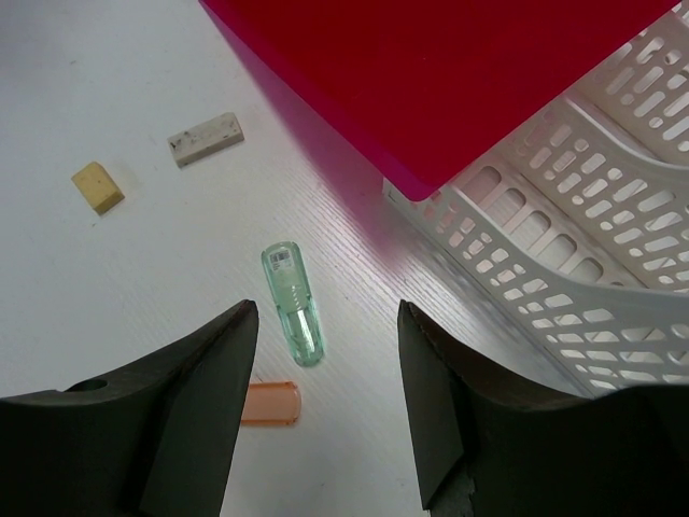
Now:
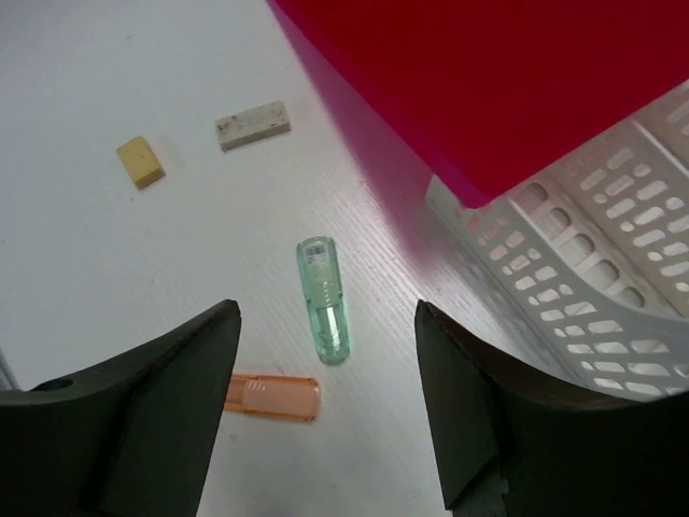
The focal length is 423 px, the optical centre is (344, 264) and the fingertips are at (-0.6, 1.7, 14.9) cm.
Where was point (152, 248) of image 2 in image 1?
[119, 271]
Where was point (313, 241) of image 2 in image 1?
[277, 247]
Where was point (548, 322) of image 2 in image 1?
[511, 301]
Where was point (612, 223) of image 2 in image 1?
[563, 197]
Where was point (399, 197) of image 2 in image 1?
[358, 194]
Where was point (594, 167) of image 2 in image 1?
[540, 145]
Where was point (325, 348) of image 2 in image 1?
[299, 351]
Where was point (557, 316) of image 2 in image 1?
[517, 294]
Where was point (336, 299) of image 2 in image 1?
[305, 302]
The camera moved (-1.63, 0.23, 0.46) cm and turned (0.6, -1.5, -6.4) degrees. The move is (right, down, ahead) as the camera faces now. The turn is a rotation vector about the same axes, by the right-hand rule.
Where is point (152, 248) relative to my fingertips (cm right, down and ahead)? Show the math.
In image 1: (119, 271)
Lens distortion: small
With the camera's turn undone = (119, 271) rotated by (-0.6, 1.5, 6.4) degrees = (133, 251)
Disparity in x = 133 - 152 = -19 px
Pixels from centre = 133 - 344 = -211 px
Depth = (focal length · move right - pixels from centre · move ahead) / disparity = (423 · (-1.63) - (-211) · 0.46) / (-19) = (-689.49 - (-97.06)) / (-19) = -592.43 / (-19) = 31.2 cm
Right of the camera = (x - centre x) · depth / focal length = (152 - 344) · 31.2 / 423 = -14.2 cm
Down from the camera = (y - centre y) · depth / focal length = (248 - 264) · 31.2 / 423 = -1.2 cm
From the fingertips = (right, down, depth) - fingertips = (-14.2, -1.2, 31.2) - (-0.6, 1.7, 14.9) = (-13.6, -2.9, 16.3) cm
Would the fingertips close on that exact spot? no
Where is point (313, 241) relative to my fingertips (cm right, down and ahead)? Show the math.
In image 1: (277, 247)
Lens distortion: small
With the camera's turn undone = (277, 247) rotated by (-0.6, 1.5, 6.4) degrees = (290, 245)
Disparity in x = 290 - 313 = -23 px
Pixels from centre = 290 - 344 = -54 px
Depth = (focal length · move right - pixels from centre · move ahead) / disparity = (423 · (-1.63) - (-54) · 0.46) / (-23) = (-689.49 - (-24.84)) / (-23) = -664.65 / (-23) = 28.9 cm
Right of the camera = (x - centre x) · depth / focal length = (313 - 344) · 28.9 / 423 = -2.1 cm
Down from the camera = (y - centre y) · depth / focal length = (241 - 264) · 28.9 / 423 = -1.6 cm
From the fingertips = (right, down, depth) - fingertips = (-2.1, -1.6, 28.9) - (-0.6, 1.7, 14.9) = (-1.5, -3.3, 14.0) cm
Would the fingertips close on that exact spot? no
